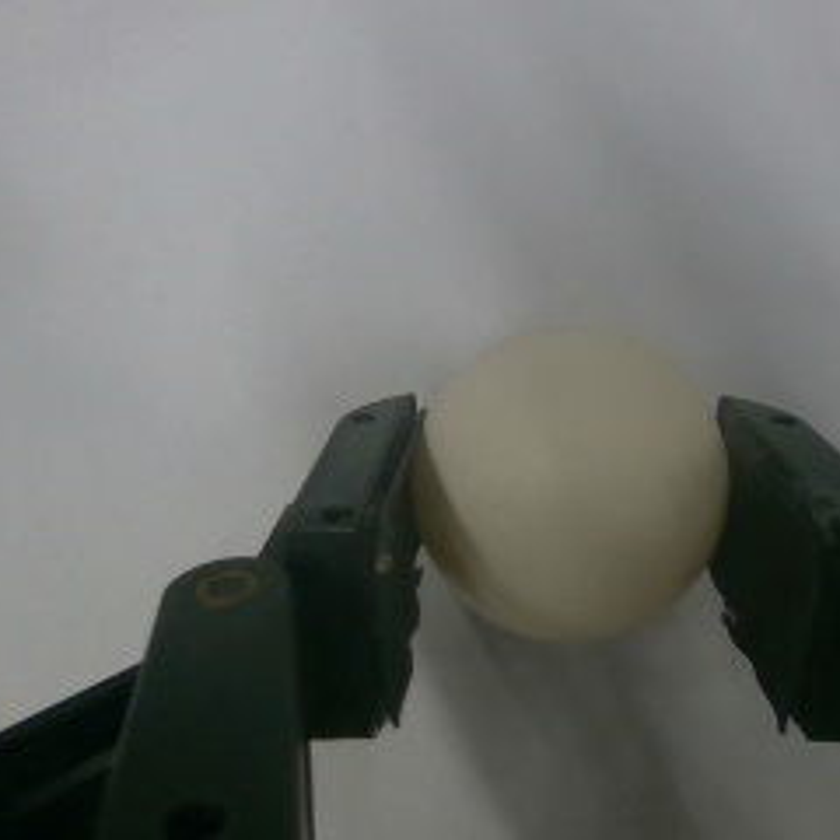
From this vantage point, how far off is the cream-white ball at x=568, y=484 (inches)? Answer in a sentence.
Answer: The distance from the camera to the cream-white ball at x=568, y=484 is 2.8 inches.
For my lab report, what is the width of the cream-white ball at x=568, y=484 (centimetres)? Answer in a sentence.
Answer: The cream-white ball at x=568, y=484 is approximately 3.0 centimetres in width.
